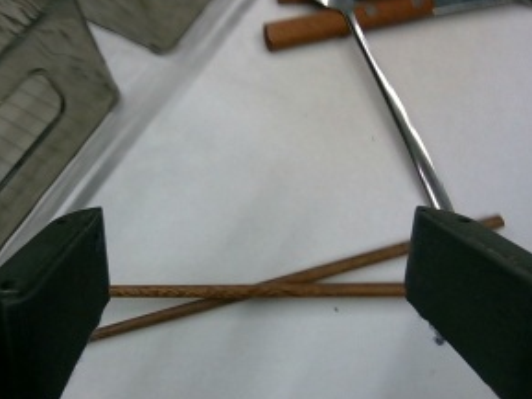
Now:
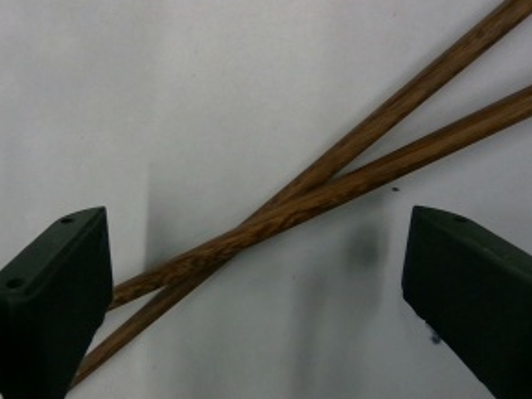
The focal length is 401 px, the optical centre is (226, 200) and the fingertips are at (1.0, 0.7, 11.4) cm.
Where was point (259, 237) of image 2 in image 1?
[251, 293]
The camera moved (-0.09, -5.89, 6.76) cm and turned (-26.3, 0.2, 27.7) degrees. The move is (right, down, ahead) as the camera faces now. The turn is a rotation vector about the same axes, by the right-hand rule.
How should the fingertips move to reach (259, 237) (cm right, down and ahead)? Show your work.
Match in image 1: (251, 293)
Lens distortion: small
Corrected for the turn = (251, 293) rotated by (26.3, -0.2, -27.7) degrees = (246, 90)
Parallax in y = 90 - 237 = -147 px
Pixels from centre = 90 - 200 = -110 px
Depth = (focal length · move down - pixels from centre · move ahead) / parallax = (401 · (-5.89) - (-110) · 6.76) / (-147) = (-2361.89 - (-743.6)) / (-147) = -1618.29 / (-147) = 11.0 cm
Right of the camera = (x - centre x) · depth / focal length = (259 - 226) · 11.0 / 401 = 0.9 cm
Down from the camera = (y - centre y) · depth / focal length = (237 - 200) · 11.0 / 401 = 1.0 cm
From the fingertips = (right, down, depth) - fingertips = (0.9, 1.0, 11.0) - (1.0, 0.7, 11.4) = (-0.1, 0.3, -0.4) cm
If I closed now, would that point be between the fingertips? yes
